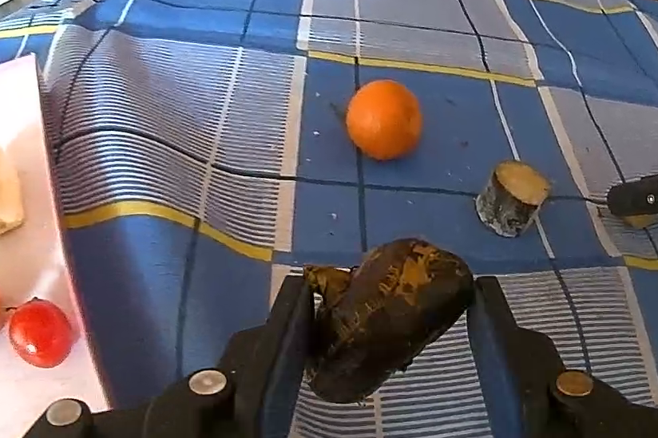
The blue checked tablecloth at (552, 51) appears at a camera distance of 38.4 centimeters.
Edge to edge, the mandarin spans 4.1 centimeters.
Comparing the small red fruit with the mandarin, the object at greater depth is the mandarin.
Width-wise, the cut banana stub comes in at 2.9 centimeters.
